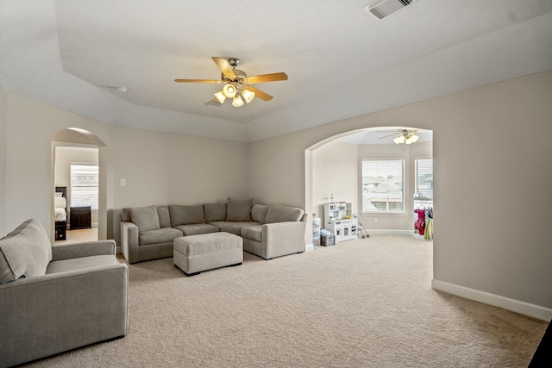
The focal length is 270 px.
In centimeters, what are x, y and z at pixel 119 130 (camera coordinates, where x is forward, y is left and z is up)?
(540, 311, 106)

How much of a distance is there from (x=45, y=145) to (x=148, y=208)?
191cm

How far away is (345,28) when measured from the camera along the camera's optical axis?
8.45 feet

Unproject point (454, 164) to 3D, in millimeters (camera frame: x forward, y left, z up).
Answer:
(3355, -2195, 245)

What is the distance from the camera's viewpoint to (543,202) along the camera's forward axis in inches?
108

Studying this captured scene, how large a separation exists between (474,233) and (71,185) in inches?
400

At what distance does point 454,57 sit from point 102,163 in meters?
5.94

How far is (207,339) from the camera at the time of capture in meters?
2.39

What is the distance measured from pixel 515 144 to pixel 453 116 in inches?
27.9

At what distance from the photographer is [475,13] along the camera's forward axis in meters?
2.34

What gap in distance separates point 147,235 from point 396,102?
14.9 ft

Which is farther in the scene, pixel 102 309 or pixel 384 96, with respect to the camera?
pixel 384 96

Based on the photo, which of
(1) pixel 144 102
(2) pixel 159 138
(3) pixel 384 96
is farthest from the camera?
(2) pixel 159 138

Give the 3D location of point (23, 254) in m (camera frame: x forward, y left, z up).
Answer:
(2.17, 2.01, -0.56)

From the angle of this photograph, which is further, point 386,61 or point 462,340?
point 386,61

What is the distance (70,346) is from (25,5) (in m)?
2.81

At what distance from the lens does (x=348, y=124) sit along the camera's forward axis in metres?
4.67

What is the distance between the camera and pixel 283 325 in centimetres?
263

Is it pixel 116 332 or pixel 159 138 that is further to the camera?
pixel 159 138

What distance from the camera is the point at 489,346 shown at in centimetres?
229

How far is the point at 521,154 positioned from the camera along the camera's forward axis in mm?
2852

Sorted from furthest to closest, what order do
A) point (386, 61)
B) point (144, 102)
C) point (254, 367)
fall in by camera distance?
1. point (144, 102)
2. point (386, 61)
3. point (254, 367)

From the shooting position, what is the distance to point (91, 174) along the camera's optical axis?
8.82 m
